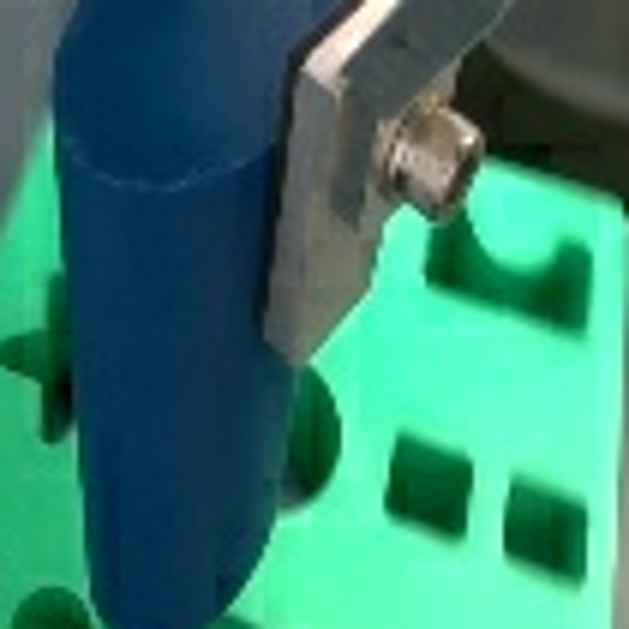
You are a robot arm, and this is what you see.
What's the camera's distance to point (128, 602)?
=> Roughly 0.181 meters.
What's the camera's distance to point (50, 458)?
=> Roughly 0.302 meters.
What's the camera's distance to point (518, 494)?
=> Roughly 0.335 meters.
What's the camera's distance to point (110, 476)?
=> Roughly 0.158 meters.
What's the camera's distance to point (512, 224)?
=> Roughly 0.382 meters.
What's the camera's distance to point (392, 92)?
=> Roughly 0.114 meters.
